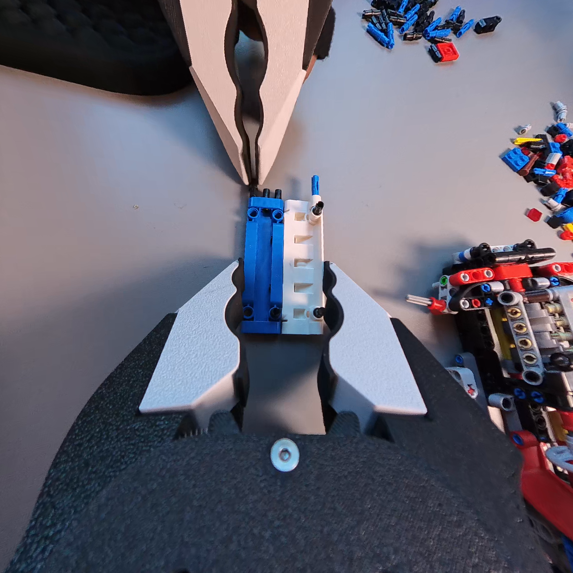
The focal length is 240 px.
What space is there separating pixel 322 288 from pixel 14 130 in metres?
0.226

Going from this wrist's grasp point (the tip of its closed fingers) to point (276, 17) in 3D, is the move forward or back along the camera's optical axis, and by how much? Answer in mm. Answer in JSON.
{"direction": "back", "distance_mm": 36}

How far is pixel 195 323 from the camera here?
88 millimetres

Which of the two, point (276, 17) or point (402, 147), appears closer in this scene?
point (276, 17)

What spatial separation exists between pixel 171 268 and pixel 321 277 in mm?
94

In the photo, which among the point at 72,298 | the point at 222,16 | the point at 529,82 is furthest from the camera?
the point at 529,82

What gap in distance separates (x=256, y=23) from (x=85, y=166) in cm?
14.5

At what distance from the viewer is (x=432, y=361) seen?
0.075 m

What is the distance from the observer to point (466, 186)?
0.190 m

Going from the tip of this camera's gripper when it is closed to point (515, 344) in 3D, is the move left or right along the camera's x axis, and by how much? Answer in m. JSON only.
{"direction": "right", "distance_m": 0.137}

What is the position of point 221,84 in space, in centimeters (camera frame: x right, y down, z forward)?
(-3.5, -10.9, 12.9)

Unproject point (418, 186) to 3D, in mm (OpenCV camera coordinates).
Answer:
(101, -77, 185)

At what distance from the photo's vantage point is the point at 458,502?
43 millimetres

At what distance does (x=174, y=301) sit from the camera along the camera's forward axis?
14.5 cm

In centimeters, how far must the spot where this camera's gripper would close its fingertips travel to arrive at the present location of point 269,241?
1.9

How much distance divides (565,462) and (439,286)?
0.093 metres

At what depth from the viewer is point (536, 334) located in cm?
13.2

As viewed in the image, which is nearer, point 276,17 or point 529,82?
point 276,17

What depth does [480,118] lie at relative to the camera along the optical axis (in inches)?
8.20

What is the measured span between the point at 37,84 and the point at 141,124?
7.6 centimetres

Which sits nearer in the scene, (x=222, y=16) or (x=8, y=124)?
(x=222, y=16)

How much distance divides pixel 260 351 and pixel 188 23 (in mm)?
172

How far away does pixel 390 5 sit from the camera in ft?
0.721

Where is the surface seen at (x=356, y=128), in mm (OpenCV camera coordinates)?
(56, -126, 191)

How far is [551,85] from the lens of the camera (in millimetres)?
228

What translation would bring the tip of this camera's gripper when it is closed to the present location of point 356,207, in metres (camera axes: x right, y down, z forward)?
(0.051, -0.043, 0.022)

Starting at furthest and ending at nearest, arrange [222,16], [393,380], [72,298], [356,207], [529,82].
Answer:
[529,82], [356,207], [72,298], [222,16], [393,380]
